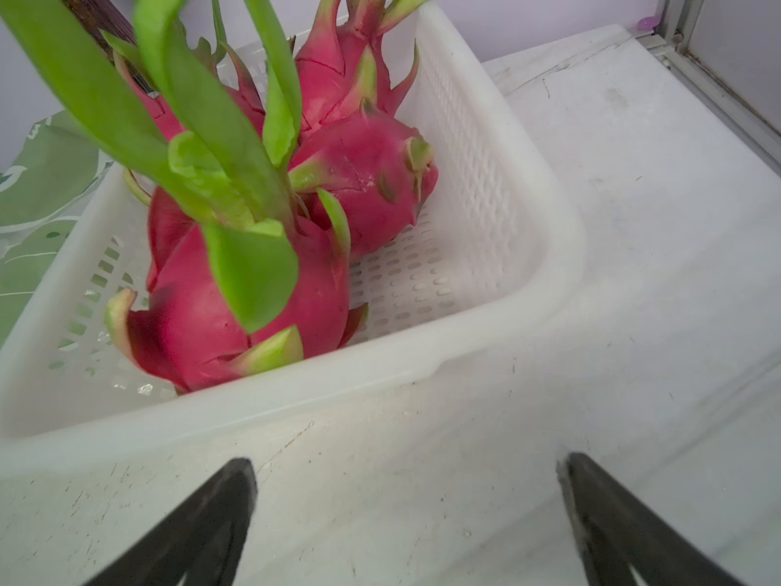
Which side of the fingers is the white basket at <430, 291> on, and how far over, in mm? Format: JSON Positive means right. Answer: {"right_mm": 18}
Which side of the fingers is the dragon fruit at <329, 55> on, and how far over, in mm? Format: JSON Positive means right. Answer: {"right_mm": -59}
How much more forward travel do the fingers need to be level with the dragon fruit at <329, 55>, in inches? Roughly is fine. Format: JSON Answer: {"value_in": 9}
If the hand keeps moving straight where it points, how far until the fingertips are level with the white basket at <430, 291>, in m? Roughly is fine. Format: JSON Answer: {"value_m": 0.15}
